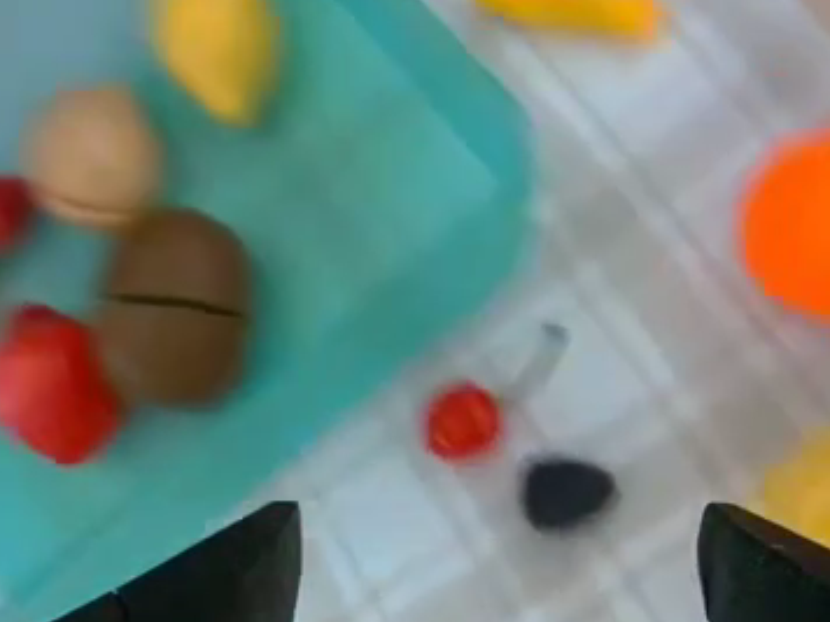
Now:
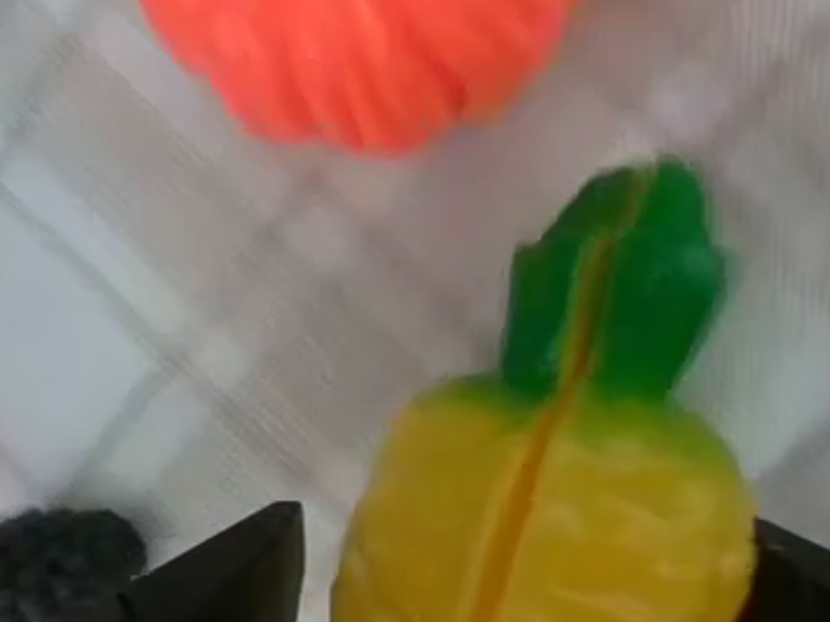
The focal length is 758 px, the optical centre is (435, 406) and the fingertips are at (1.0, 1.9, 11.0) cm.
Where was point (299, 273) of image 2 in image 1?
[744, 372]
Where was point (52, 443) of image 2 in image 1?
[569, 431]
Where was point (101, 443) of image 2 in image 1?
[600, 435]
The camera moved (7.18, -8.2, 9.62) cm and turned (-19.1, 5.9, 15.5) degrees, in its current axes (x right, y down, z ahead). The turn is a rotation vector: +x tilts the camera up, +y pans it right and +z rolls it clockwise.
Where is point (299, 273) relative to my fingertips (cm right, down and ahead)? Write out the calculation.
In image 1: (744, 372)
Lens distortion: small
Corrected for the turn = (744, 372) rotated by (19.1, -5.9, -15.5) degrees = (624, 35)
Shift in x = 624 - 299 = 325 px
Pixels from centre = 624 - 435 = 189 px
Depth = (focal length · move right - pixels from centre · move ahead) / shift = (758 · 7.18 - 189 · 9.62) / 325 = (5442.44 - 1818.18) / 325 = 3624.26 / 325 = 11.2 cm
Right of the camera = (x - centre x) · depth / focal length = (299 - 435) · 11.2 / 758 = -2.0 cm
Down from the camera = (y - centre y) · depth / focal length = (273 - 406) · 11.2 / 758 = -2.0 cm
From the fingertips = (right, down, depth) - fingertips = (-2.0, -2.0, 11.2) - (1.0, 1.9, 11.0) = (-3.0, -3.9, 0.2) cm
Between the fingers? no
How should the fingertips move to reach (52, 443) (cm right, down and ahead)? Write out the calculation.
In image 1: (569, 431)
Lens distortion: small
Corrected for the turn = (569, 431) rotated by (19.1, -5.9, -15.5) degrees = (461, 147)
Shift in x = 461 - 52 = 409 px
Pixels from centre = 461 - 435 = 26 px
Depth = (focal length · move right - pixels from centre · move ahead) / shift = (758 · 7.18 - 26 · 9.62) / 409 = (5442.44 - 250.12) / 409 = 5192.32 / 409 = 12.7 cm
Right of the camera = (x - centre x) · depth / focal length = (52 - 435) · 12.7 / 758 = -6.4 cm
Down from the camera = (y - centre y) · depth / focal length = (443 - 406) · 12.7 / 758 = 0.6 cm
From the fingertips = (right, down, depth) - fingertips = (-6.4, 0.6, 12.7) - (1.0, 1.9, 11.0) = (-7.4, -1.3, 1.7) cm
Between the fingers? no
